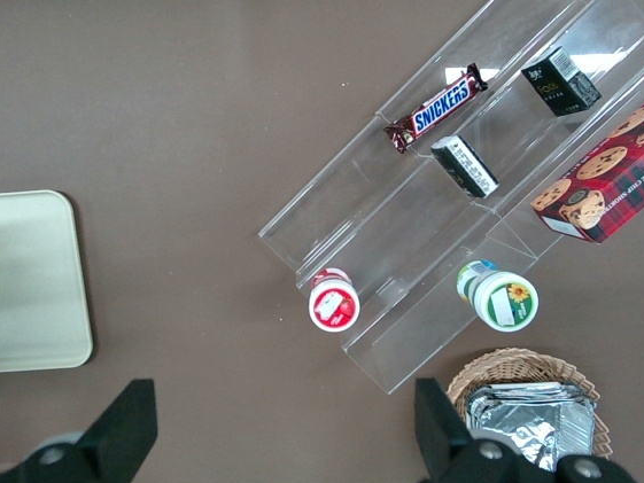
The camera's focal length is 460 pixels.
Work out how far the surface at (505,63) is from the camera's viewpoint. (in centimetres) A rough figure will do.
58 centimetres
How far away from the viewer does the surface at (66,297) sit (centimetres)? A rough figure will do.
64 centimetres
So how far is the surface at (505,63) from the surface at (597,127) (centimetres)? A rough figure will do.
14 centimetres
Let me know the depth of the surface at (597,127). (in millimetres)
504 millimetres
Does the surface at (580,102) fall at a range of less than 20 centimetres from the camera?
no
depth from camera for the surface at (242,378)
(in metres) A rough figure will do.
0.66 metres
